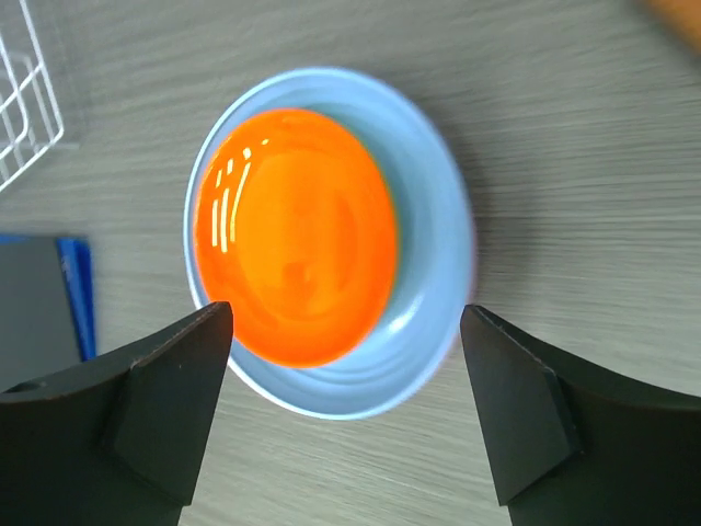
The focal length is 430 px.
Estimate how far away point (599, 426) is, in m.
0.067
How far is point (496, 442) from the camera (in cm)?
11.5
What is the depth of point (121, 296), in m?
0.380
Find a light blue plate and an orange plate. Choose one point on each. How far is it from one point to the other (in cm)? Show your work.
Light blue plate: at (388, 367), depth ≈ 25.0 cm
Orange plate: at (296, 225), depth ≈ 26.2 cm
Gap in the image plane ≈ 10.0 cm
Depth gap = 26.2 - 25.0 = 1.2 cm
Total distance = √(gap in the image plane² + depth gap²) = √(10.0² + 1.2²) = 10.1 cm
